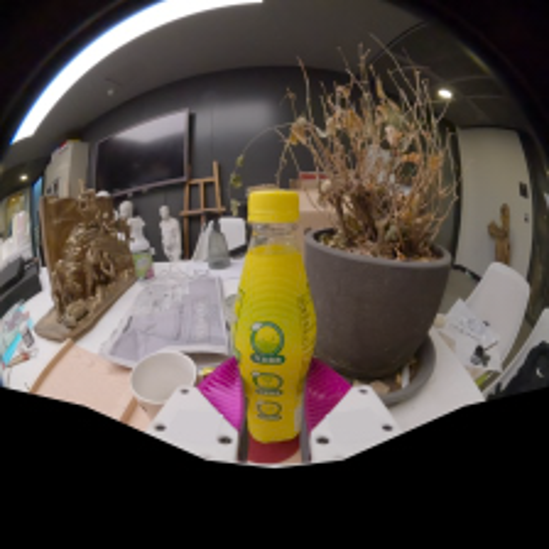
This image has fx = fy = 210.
Give the depth of point x=219, y=287 relative to the camera. Reply in plain English. Its depth is about 0.595 metres.
how far apart point x=185, y=111 and point x=219, y=287
Reply in plain English. ~2.369 metres
Which one is less deep in the scene, point x=221, y=354 or point x=185, y=111? Reply in plain English. Point x=221, y=354 is closest.
Point x=204, y=155 — depth? Reply in plain English. It's 2.015 metres away.
From where this photo was taken, how far away is point x=251, y=368? Reply in plain English. 0.111 metres, roughly.
Depth of point x=368, y=339 from the viewer? Reply in plain English. About 0.232 metres from the camera.
what depth is point x=253, y=118 at
Reply in plain English. I'd say 1.884 metres.
